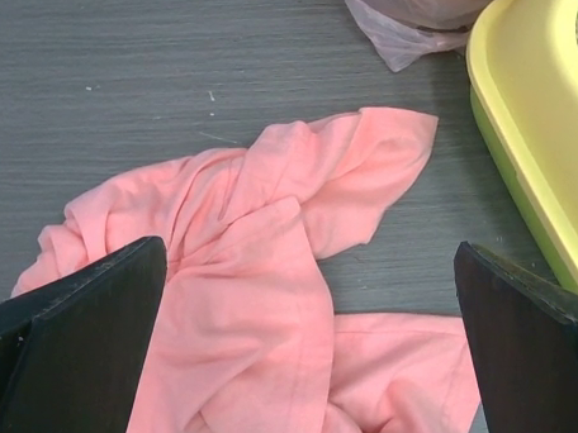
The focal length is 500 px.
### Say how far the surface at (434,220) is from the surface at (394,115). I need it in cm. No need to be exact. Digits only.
9

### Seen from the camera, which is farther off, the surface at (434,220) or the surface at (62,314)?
surface at (434,220)

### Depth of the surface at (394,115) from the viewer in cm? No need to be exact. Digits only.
40

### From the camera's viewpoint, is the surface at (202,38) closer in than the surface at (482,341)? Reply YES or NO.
NO.

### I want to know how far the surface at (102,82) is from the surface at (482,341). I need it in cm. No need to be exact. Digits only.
41

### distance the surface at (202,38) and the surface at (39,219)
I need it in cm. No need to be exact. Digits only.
21

